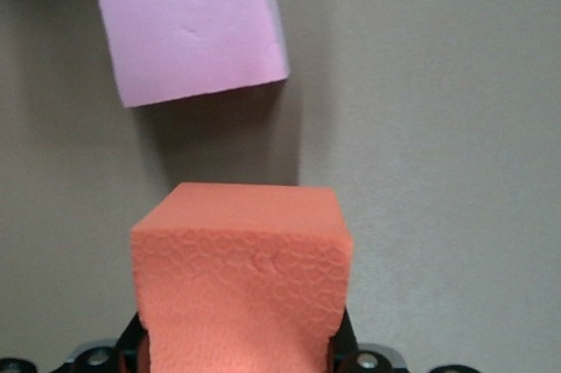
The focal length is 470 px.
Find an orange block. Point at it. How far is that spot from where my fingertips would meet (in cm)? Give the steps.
Where the fingertips would meet: pixel (245, 334), depth ≈ 16.4 cm
Orange block: pixel (242, 263), depth ≈ 12.1 cm
Ahead = object depth - fingertip depth = 12.1 - 16.4 = -4.3 cm
Right of the fingertips ≈ 0.2 cm
Down from the fingertips ≈ -3.5 cm
Distance = sqrt(ahead^2 + right^2 + down^2) = sqrt((-4.3)^2 + 0.2^2 + (-3.5)^2) = 5.5 cm
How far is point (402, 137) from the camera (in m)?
0.222
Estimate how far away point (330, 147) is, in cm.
22.5
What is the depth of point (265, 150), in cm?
22.6
